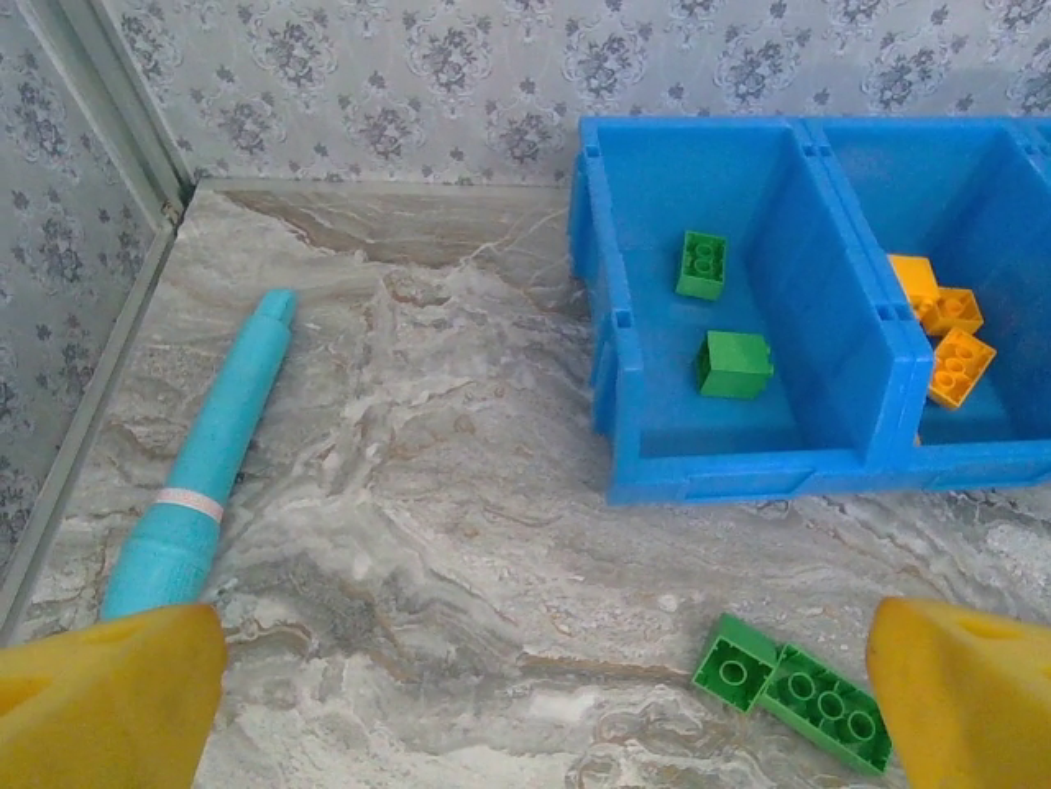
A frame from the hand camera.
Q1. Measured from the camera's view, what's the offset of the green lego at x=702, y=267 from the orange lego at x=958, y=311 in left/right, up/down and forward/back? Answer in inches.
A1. Left: 7.3 inches, up: 1.4 inches, forward: 0.6 inches.

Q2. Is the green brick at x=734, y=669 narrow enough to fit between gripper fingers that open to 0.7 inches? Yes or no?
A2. No.

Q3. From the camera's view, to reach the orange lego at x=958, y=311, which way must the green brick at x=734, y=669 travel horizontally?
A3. Right.

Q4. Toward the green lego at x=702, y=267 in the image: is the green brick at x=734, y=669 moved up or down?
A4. Up.

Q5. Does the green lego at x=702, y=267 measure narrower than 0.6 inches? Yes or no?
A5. No.

